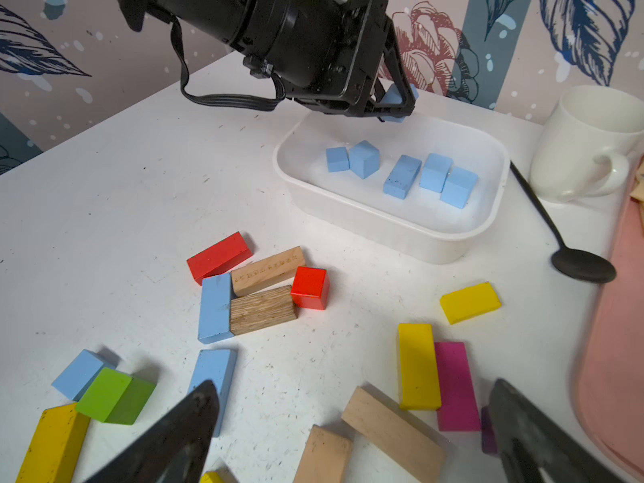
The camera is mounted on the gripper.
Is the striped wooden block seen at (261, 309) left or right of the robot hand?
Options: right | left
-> left
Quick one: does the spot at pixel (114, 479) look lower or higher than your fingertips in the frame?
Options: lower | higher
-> lower
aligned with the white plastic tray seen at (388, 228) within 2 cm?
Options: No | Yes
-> No
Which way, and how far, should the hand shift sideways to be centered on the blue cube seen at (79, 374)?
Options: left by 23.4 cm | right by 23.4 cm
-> left by 23.4 cm
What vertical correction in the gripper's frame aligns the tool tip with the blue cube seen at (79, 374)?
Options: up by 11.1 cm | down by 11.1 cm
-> down by 11.1 cm
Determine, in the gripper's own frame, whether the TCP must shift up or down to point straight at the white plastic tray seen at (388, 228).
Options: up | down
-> down
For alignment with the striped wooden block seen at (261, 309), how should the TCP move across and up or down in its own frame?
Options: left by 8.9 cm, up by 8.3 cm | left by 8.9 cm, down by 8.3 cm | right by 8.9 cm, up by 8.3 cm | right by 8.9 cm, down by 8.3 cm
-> left by 8.9 cm, down by 8.3 cm
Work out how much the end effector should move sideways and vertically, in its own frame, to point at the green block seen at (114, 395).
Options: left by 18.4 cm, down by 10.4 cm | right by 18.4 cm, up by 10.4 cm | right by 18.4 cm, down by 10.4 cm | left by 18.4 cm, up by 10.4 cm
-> left by 18.4 cm, down by 10.4 cm
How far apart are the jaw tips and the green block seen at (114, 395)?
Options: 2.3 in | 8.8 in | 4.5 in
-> 8.8 in
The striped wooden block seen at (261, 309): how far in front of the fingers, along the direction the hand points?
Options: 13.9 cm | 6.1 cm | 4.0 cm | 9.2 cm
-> 13.9 cm
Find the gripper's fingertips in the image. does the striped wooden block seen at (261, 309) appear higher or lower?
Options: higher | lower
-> higher
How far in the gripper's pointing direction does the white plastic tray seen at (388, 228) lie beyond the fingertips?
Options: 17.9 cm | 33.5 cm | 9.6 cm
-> 17.9 cm
